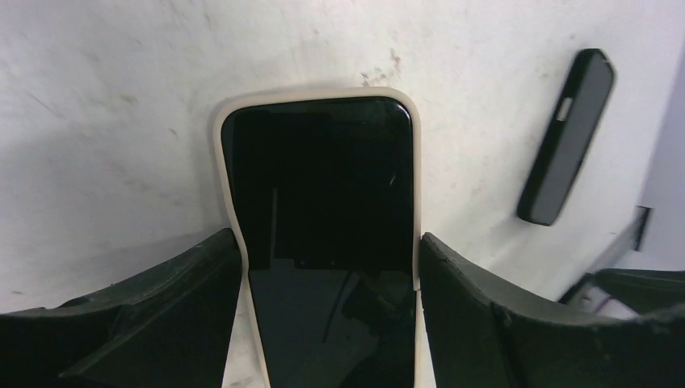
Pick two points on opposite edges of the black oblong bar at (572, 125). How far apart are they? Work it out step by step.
Real size: about 15.2 cm
Opposite edges: (533, 223), (602, 52)
Apparent size = sqrt((602 - 533)^2 + (223 - 52)^2) = 184 px
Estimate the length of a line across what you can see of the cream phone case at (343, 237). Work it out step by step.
Real size: about 7.3 cm
Opposite edges: (235, 238), (420, 237)
Apparent size = sqrt((420 - 235)^2 + (238 - 237)^2) = 185 px
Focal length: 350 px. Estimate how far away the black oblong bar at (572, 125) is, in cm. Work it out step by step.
Distance = focal length * real size / apparent size = 350 * 15.2 / 184 = 28.9 cm
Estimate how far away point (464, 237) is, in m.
0.269
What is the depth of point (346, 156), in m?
0.124
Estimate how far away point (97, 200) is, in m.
0.117
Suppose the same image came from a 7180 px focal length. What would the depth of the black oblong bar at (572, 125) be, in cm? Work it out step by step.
Distance = focal length * real size / apparent size = 7180 * 15.2 / 184 = 593.1 cm
